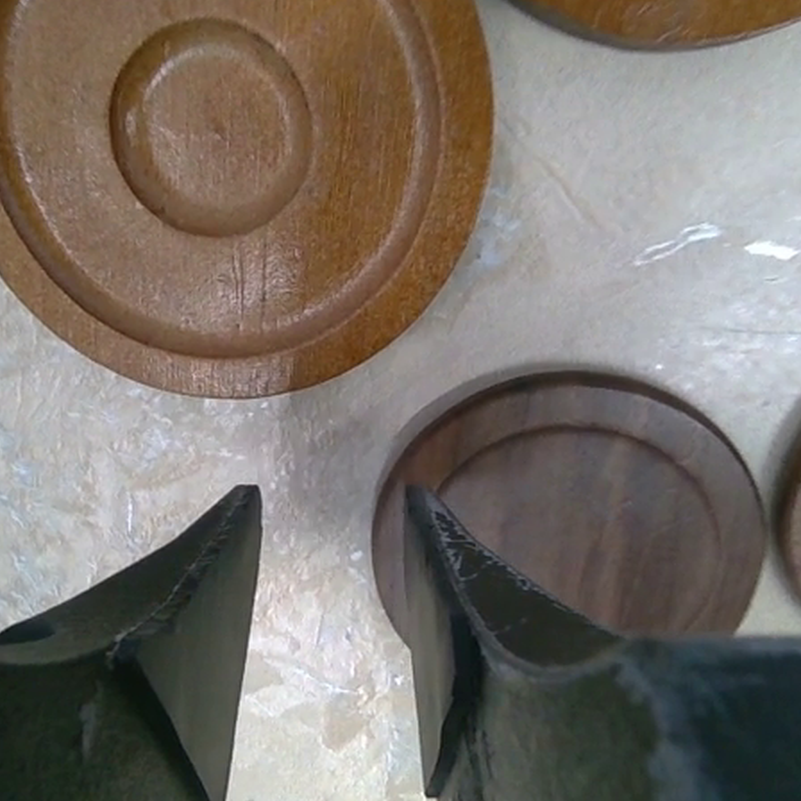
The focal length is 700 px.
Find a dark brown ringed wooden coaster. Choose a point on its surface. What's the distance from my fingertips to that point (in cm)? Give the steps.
Where the fingertips would meet: at (331, 500), depth ≈ 14.8 cm
Dark brown ringed wooden coaster: at (598, 483), depth ≈ 15.4 cm
Forward = object depth - fingertip depth = 15.4 - 14.8 = 0.6 cm
Right of the fingertips ≈ 5.9 cm
Down from the fingertips ≈ -0.3 cm
Distance = sqrt(forward^2 + right^2 + down^2) = sqrt(0.6^2 + 5.9^2 + (-0.3)^2) = 5.9 cm
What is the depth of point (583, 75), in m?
0.133
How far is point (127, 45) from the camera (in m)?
0.131
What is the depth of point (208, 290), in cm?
14.6
